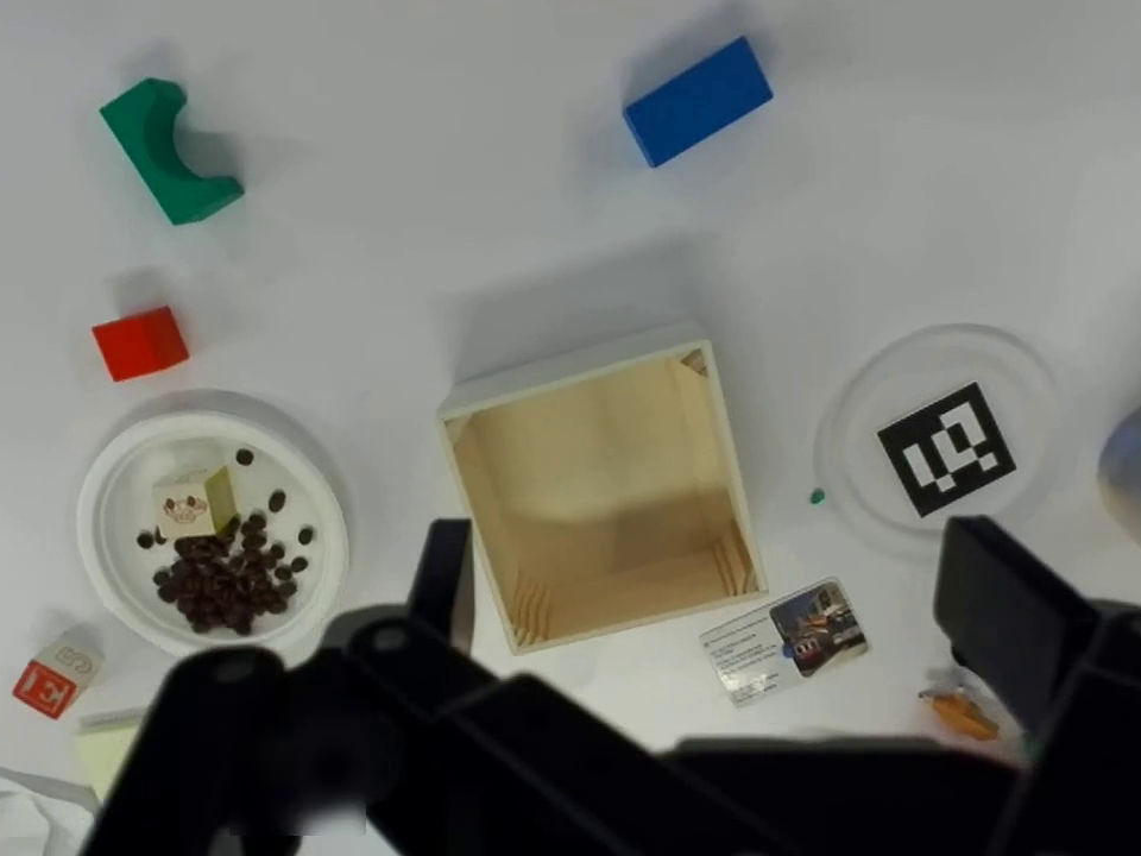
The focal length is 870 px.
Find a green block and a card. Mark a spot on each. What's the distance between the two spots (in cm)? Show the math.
Green block: at (189, 194), depth ~ 42.0 cm
Card: at (796, 637), depth ~ 49.6 cm
Gap in the image plane ~ 39.1 cm
Depth gap = 49.6 - 42.0 = 7.6 cm
Distance = sqrt(gap in the image plane**2 + depth gap**2) = sqrt(39.1**2 + 7.6**2) = 39.8 cm
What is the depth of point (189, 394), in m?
0.472
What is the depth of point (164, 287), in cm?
45.7
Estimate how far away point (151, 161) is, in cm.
40.9
